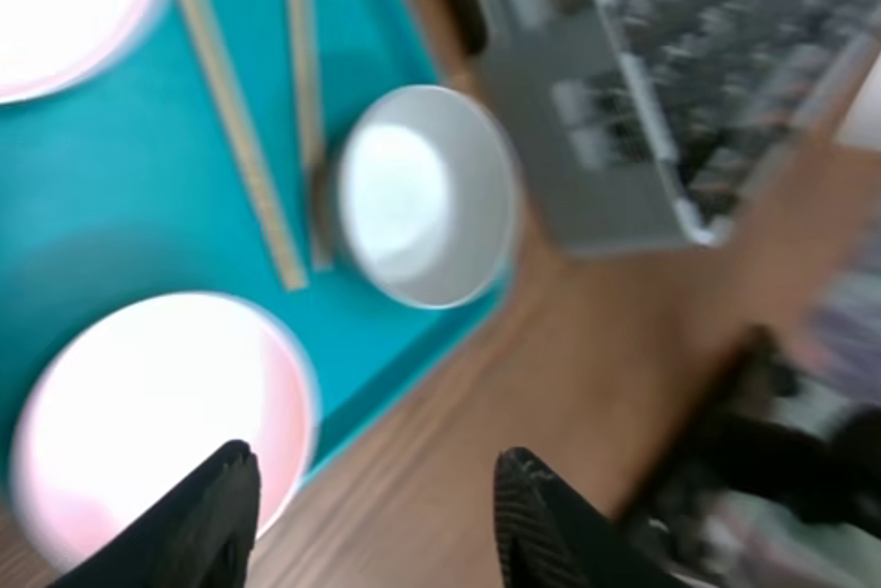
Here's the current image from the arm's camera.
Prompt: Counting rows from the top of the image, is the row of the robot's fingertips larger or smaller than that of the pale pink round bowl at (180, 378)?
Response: Larger

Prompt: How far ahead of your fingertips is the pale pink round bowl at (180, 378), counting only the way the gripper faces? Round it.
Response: 6 in

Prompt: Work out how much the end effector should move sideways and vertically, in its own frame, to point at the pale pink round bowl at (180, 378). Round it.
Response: Left: 4 in and down: 4 in

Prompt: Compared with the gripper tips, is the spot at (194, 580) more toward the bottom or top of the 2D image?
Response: Bottom

